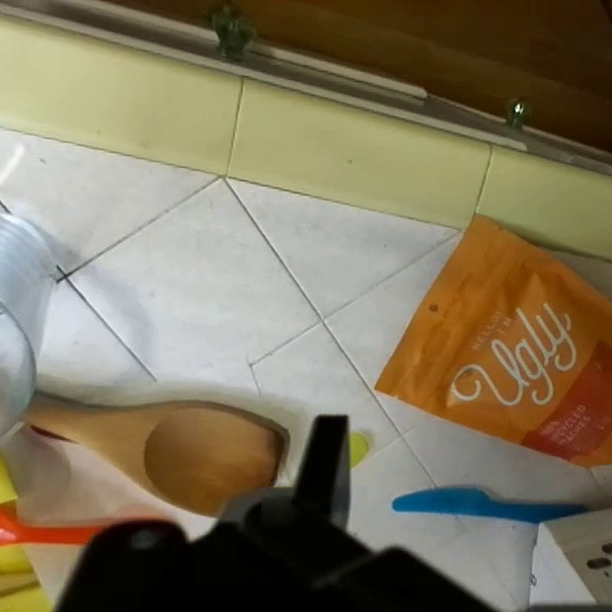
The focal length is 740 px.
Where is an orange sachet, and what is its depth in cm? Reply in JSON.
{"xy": [524, 361], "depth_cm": 50.6}
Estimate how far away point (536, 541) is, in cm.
60.2
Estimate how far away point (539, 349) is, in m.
0.503
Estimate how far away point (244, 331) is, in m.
0.471
